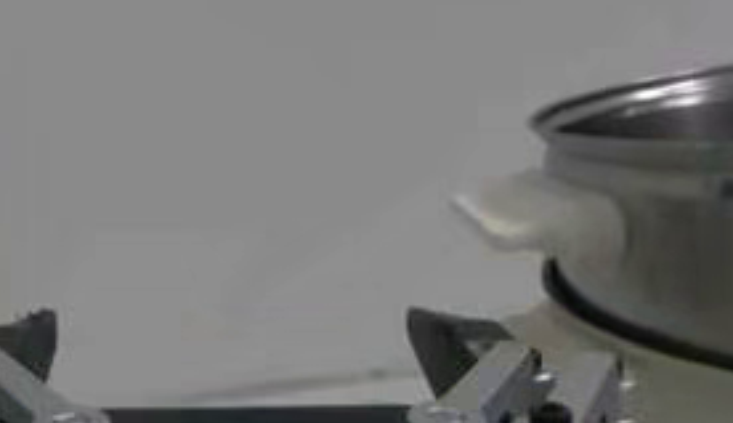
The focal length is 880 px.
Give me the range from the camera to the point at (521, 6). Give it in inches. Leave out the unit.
26.3
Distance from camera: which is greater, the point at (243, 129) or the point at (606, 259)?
point at (243, 129)
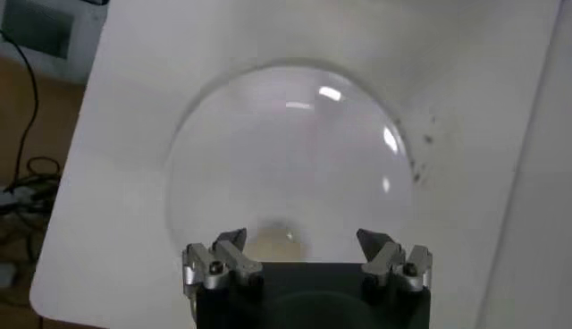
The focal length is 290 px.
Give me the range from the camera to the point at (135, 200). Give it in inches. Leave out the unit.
14.3
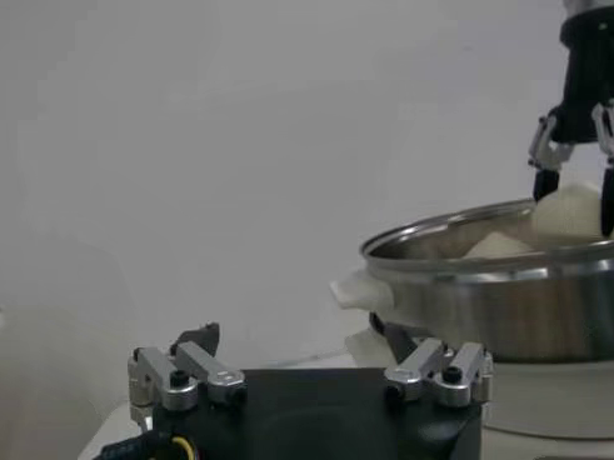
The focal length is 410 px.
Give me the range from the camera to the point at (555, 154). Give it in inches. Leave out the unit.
17.2
